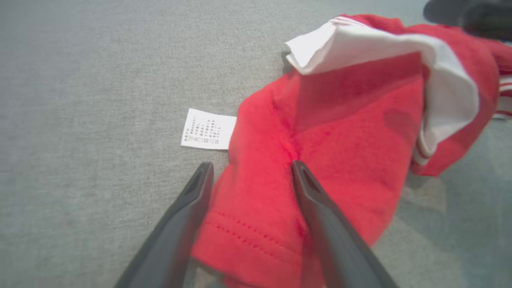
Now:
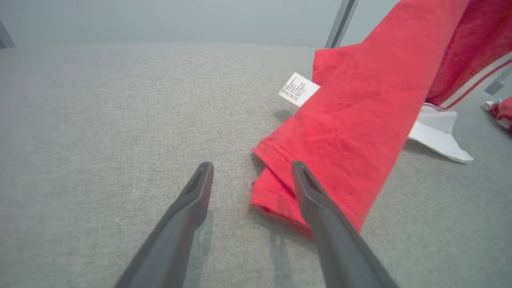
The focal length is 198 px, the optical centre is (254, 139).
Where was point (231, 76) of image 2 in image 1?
[242, 13]
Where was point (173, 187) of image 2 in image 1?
[180, 120]
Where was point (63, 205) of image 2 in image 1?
[57, 137]
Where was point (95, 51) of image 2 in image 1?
out of view
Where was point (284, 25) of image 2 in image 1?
out of view
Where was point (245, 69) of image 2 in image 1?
[257, 8]
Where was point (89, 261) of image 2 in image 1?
[89, 193]
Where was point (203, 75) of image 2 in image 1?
[210, 11]
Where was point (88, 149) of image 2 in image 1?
[83, 80]
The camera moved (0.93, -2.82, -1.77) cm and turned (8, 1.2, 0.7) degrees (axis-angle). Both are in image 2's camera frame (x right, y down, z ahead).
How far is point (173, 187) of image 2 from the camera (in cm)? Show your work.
Same point in image 1: (180, 120)
Lens distortion: small
Without the rotation = (180, 120) rotated by (-8, -1.2, -0.7) degrees = (175, 149)
Shift in y = 149 - 187 = -38 px
Pixels from centre = 149 - 139 = 10 px
Depth = (focal length · move down - pixels from centre · move ahead) / shift = (198 · (-2.82) - 10 · (-1.77)) / (-38) = (-558.36 - (-17.7)) / (-38) = -540.66 / (-38) = 14.2 cm
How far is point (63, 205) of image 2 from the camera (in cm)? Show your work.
Same point in image 1: (57, 137)
Lens distortion: too large to triangulate
Estimated depth ≈ 12.4 cm
